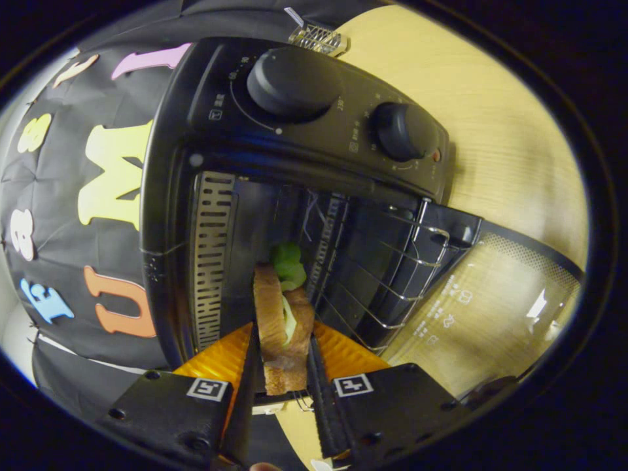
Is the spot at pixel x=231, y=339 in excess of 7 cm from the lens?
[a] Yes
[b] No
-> [a] Yes
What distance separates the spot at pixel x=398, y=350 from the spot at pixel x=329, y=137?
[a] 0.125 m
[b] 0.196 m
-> [b] 0.196 m
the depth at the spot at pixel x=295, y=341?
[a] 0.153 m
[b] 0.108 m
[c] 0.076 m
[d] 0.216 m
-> [b] 0.108 m
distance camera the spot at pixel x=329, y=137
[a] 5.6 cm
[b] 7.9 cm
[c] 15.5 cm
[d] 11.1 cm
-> [b] 7.9 cm
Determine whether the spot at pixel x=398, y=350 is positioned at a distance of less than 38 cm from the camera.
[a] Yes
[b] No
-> [a] Yes
